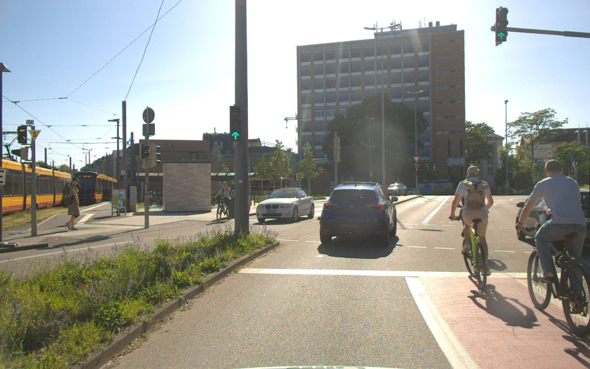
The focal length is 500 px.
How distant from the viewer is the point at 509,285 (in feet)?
25.7

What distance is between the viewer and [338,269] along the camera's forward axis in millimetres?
9036

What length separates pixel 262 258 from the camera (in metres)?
10.4

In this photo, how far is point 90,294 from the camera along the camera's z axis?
5802 millimetres

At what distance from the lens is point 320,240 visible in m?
12.7

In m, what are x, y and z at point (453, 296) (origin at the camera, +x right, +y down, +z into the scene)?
(2.17, 1.55, 7.00)

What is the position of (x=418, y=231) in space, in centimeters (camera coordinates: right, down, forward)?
(398, 158, 1665)

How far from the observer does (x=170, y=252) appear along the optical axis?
8.82 meters

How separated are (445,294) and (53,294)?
16.8 ft

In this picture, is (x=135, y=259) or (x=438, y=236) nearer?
(x=135, y=259)

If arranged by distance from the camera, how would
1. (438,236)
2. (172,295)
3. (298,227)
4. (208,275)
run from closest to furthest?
(172,295) → (208,275) → (438,236) → (298,227)

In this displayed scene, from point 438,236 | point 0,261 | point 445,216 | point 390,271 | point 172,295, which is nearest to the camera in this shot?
point 172,295

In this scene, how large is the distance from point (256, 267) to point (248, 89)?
466 centimetres

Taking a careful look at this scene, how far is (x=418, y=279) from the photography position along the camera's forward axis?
823cm

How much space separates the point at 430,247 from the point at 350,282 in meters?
5.16

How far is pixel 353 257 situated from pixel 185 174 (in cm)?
2072

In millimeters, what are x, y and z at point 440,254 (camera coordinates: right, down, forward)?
(3205, 1579, 11284)

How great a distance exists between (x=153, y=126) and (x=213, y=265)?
1282 cm

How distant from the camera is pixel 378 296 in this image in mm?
7058

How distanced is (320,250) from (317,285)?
396 cm

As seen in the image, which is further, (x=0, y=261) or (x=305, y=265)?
(x=0, y=261)

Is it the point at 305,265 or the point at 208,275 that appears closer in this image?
the point at 208,275

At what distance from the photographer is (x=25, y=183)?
13.2 meters
